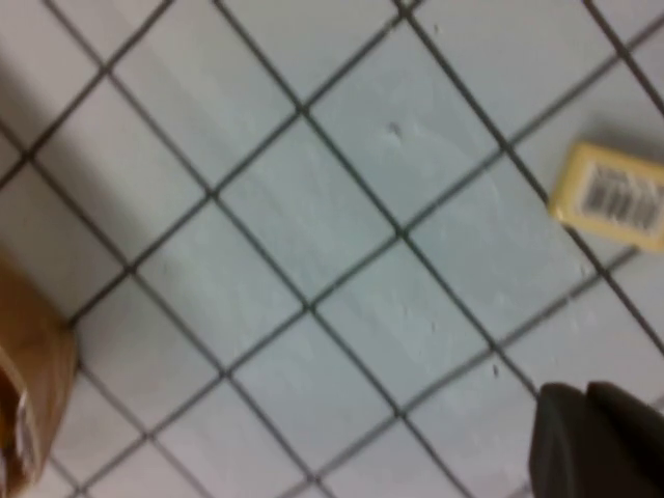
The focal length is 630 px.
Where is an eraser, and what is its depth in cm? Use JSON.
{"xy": [611, 198], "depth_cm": 20.0}
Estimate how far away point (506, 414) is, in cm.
23.0
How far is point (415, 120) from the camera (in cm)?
20.2
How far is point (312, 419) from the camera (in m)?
0.237
